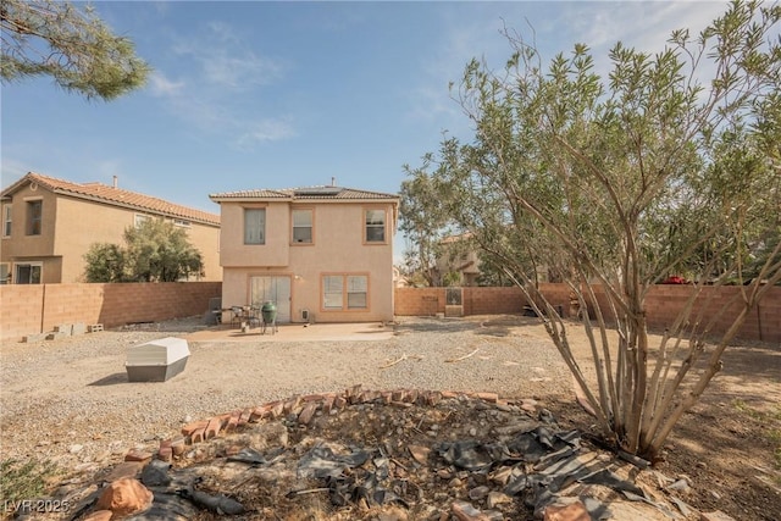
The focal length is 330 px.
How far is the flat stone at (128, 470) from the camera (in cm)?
304.9
